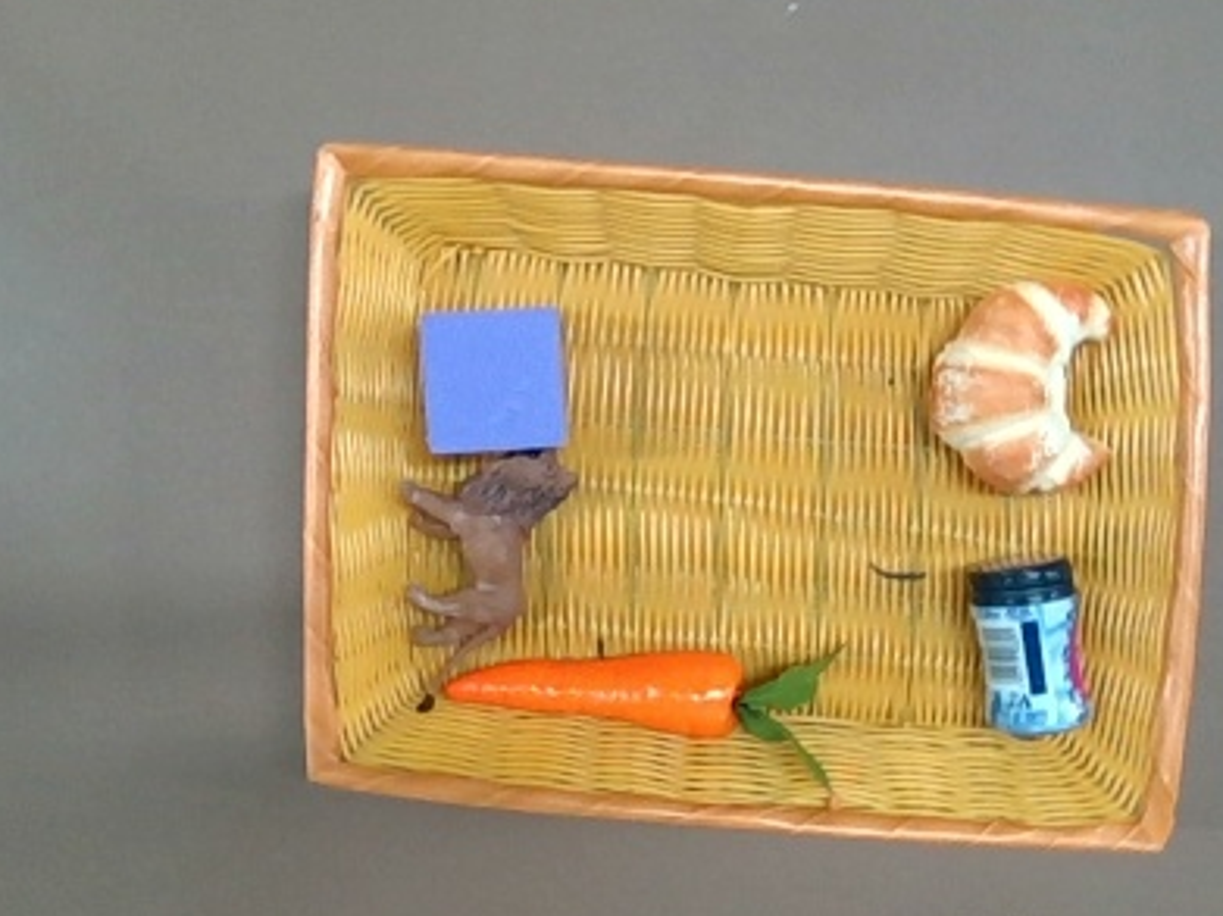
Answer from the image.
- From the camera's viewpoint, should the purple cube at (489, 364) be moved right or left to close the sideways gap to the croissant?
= right
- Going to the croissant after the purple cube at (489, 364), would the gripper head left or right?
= right
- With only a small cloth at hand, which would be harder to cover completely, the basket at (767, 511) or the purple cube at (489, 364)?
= the basket
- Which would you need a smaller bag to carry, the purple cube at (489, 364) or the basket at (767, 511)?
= the purple cube
